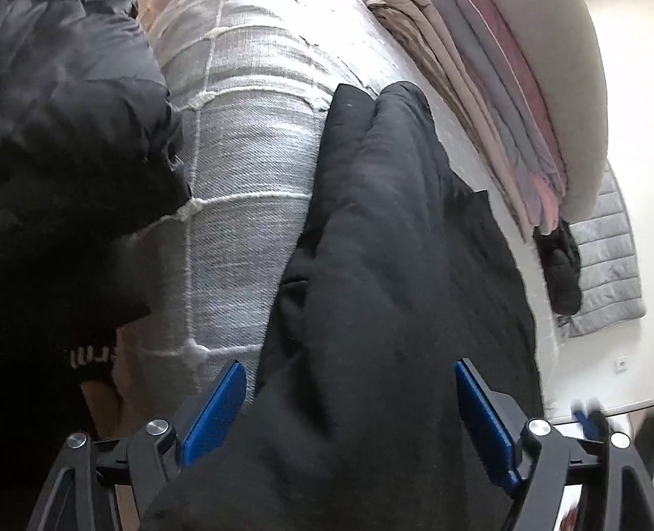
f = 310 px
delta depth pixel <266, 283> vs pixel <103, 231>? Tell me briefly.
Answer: 5.6 cm, approximately.
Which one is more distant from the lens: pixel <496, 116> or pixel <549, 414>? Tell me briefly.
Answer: Pixel <549, 414>, by depth.
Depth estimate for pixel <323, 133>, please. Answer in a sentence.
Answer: I'd say 16.8 cm.
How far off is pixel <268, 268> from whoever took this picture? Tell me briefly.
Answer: Looks like 13.3 cm.
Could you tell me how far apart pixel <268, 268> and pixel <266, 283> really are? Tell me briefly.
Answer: 0.7 cm
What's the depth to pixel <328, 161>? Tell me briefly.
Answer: 15.4 cm, roughly.
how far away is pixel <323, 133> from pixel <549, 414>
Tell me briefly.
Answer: 228.9 cm
